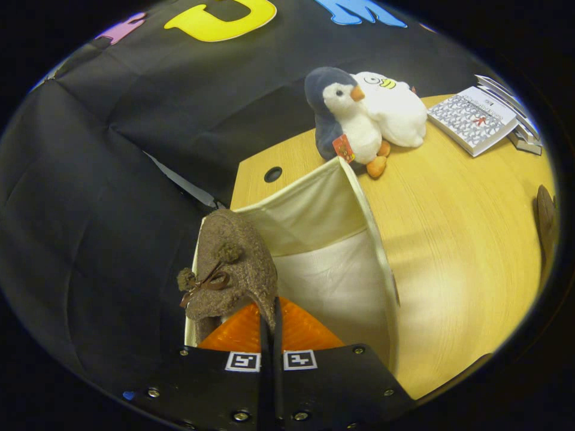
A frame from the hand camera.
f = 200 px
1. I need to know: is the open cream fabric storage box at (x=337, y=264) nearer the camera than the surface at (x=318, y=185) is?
no
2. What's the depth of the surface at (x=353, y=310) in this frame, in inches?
about 9.3 inches
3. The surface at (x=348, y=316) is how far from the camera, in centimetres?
about 23.6 centimetres
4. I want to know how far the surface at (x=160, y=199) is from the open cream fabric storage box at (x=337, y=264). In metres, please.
about 0.683 metres
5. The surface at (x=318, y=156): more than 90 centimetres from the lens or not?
no
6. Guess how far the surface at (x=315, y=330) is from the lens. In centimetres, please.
about 9.2 centimetres
